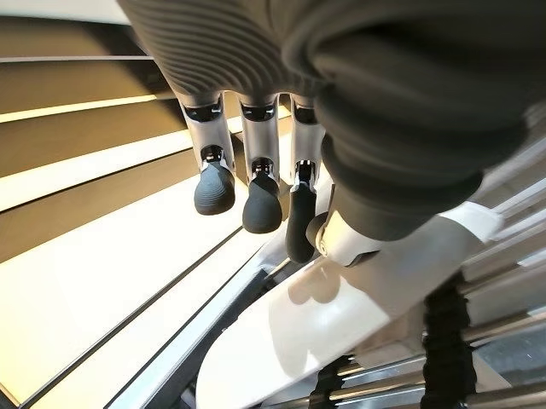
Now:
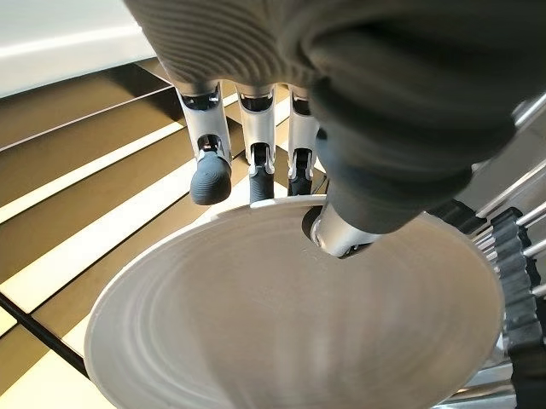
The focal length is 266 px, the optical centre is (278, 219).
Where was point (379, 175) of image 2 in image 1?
on the gripper
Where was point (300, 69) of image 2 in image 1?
on the gripper
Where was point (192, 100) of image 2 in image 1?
on the gripper
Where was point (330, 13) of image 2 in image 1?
on the gripper
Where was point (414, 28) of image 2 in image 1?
on the gripper
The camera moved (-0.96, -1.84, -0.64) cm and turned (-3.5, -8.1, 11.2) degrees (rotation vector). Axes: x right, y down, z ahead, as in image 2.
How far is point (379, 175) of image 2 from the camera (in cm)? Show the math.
Match in image 1: it moves with the camera, so can't triangulate
Depth ≈ 6.3 cm
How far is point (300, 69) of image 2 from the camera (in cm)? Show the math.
Match in image 1: it moves with the camera, so can't triangulate
Depth ≈ 6.3 cm
